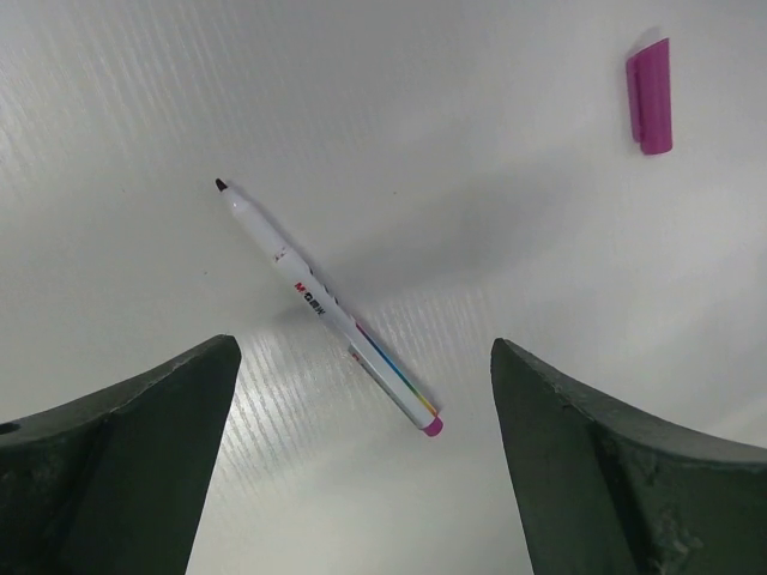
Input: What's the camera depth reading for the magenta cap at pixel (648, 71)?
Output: 179 mm.
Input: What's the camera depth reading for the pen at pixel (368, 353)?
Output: 190 mm.
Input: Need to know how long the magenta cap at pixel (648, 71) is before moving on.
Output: 40 mm.
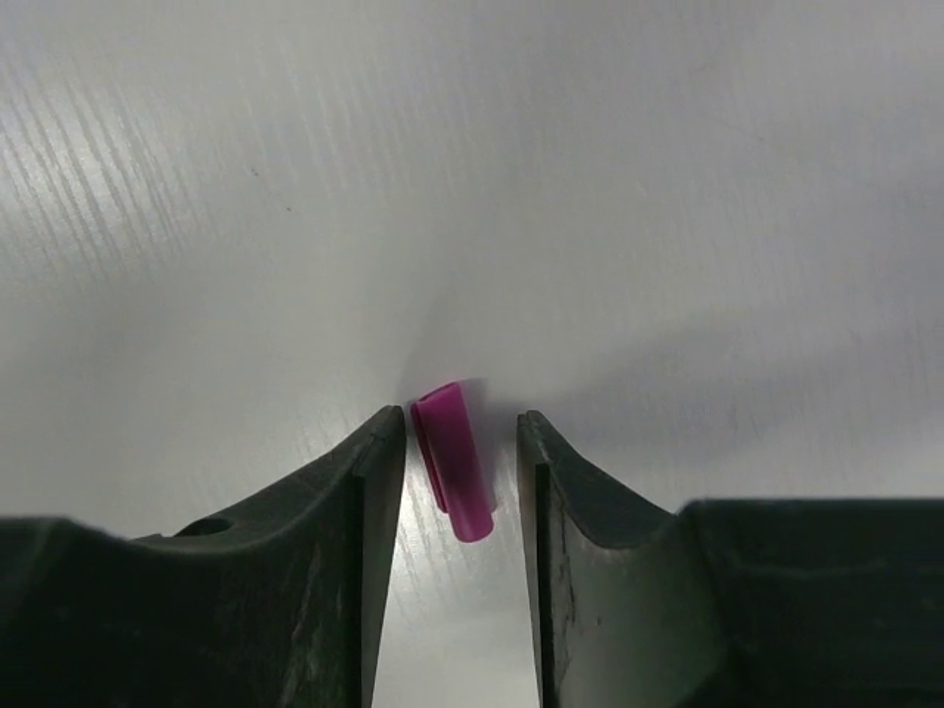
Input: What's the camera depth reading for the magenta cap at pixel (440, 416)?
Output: 144 mm.
